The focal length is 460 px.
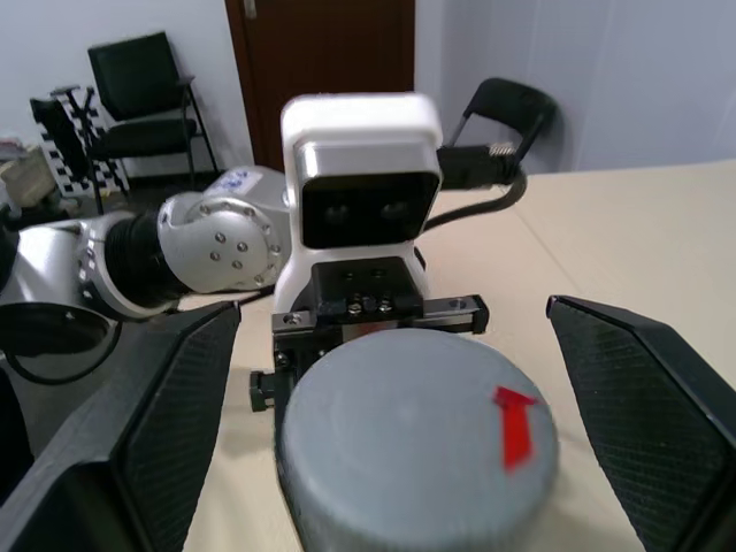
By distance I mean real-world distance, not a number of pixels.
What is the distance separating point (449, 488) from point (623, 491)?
3.4 cm

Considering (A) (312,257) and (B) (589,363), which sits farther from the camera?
(A) (312,257)

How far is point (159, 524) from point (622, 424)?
73 mm

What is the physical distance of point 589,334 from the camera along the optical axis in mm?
86

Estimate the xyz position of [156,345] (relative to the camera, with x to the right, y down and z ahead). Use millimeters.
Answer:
(-32, 11, 72)

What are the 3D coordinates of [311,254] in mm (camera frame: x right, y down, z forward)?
(-18, -7, 160)

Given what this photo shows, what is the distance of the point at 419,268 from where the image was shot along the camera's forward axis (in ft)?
0.553

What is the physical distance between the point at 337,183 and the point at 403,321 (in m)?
0.050

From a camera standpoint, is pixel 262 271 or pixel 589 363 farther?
pixel 262 271

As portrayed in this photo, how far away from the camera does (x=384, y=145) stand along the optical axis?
4.92 inches

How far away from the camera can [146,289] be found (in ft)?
0.822

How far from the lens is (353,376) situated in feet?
0.262

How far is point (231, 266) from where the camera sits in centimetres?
23.6

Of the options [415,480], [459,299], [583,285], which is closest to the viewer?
[415,480]

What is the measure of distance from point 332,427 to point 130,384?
0.101 feet

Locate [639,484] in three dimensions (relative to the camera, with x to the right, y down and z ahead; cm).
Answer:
(4.4, 3.3, 7.1)

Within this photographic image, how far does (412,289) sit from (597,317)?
2.86 inches

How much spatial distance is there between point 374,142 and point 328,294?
0.165 ft

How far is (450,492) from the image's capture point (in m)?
0.064

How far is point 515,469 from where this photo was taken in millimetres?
69

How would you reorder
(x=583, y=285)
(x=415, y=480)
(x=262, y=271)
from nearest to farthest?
(x=415, y=480)
(x=262, y=271)
(x=583, y=285)

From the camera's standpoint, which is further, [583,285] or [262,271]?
[583,285]

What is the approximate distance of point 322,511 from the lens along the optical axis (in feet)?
0.209
